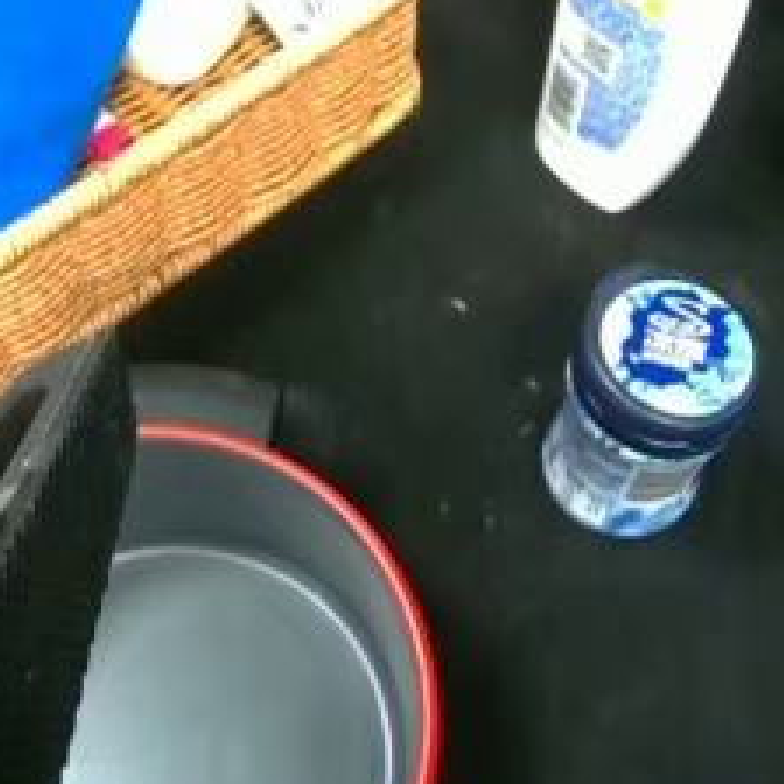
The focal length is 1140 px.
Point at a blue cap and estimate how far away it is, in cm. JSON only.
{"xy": [670, 358], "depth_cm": 28.6}
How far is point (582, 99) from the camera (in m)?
0.369
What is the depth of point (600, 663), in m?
0.328
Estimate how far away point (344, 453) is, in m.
0.353
